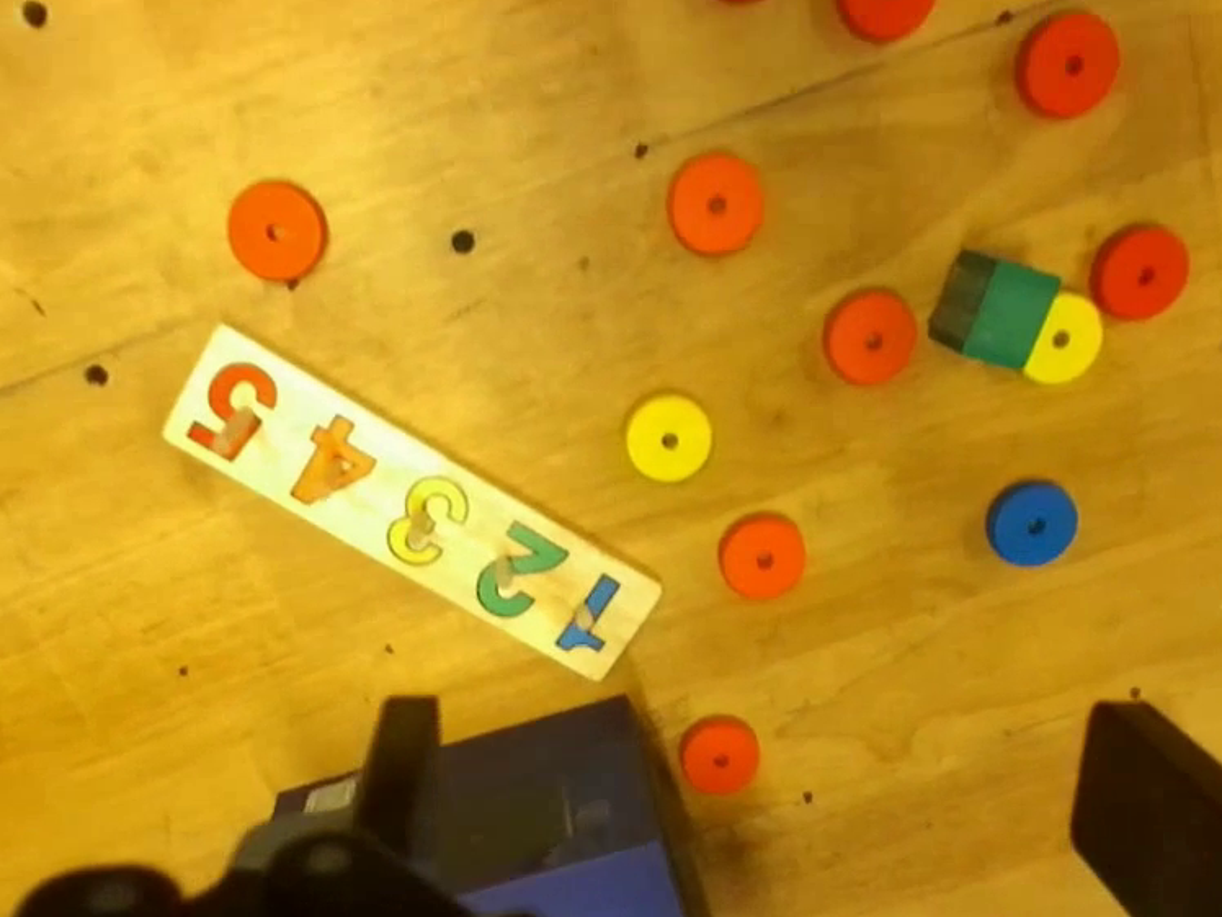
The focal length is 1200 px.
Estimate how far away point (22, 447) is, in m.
0.498
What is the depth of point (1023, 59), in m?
0.454
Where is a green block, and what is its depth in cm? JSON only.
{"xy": [1026, 288], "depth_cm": 45.0}
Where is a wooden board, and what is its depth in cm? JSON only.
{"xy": [270, 427], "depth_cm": 48.7}
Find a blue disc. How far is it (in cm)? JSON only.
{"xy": [1033, 517], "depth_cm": 51.9}
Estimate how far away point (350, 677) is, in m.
0.542
